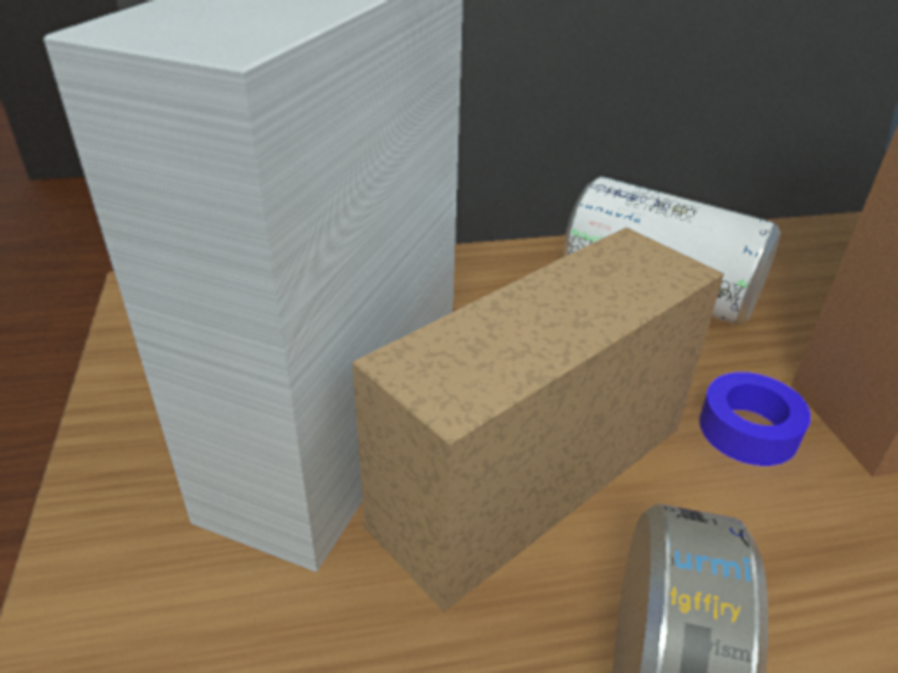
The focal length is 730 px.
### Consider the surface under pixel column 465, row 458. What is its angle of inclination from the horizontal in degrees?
Roughly 90 degrees

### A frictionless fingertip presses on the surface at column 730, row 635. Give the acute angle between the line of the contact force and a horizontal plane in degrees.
Roughly 59 degrees

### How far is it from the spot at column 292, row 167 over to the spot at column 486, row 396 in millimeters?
Roughly 103 mm

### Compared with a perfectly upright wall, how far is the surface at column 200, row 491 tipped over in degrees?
Roughly 0 degrees

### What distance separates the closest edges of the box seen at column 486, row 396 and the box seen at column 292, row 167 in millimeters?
Roughly 8 mm

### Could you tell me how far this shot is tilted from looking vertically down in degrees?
Roughly 52 degrees

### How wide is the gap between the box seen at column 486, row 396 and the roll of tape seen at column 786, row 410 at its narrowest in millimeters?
Roughly 13 mm

